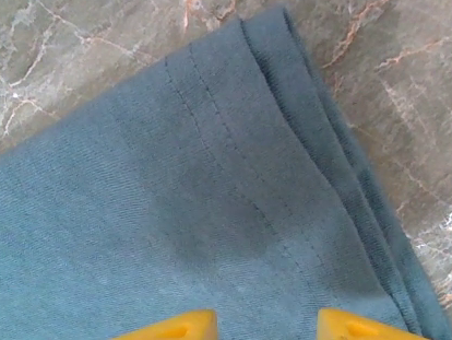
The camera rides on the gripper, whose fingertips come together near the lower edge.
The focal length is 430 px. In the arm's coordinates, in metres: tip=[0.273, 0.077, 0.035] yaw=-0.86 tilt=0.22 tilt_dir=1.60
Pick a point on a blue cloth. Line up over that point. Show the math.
Blue cloth: pixel (211, 185)
Going straight down, the gripper lands at: (278, 285)
Error right in the image ≈ -0.016 m
Error up in the image ≈ 0.027 m
Image right, in the arm's axes = (cos(yaw), sin(yaw)) = (cos(-0.86), sin(-0.86)) = (0.652, -0.758)
Image up, in the arm's axes = (-sin(yaw), cos(yaw)) = (0.758, 0.652)
Move = error right · image right + error up · image up = -0.016 · (0.652, -0.758) + 0.027 · (0.758, 0.652) = (0.010, 0.030) m
Goal = tip + move = (0.273, 0.077) + (0.010, 0.030) = (0.283, 0.107) m
Distance to move = √(0.010² + 0.030²) = 0.032 m
Lined up before the move (within 0.02 m)? 0.032 ≥ 0.02, so no
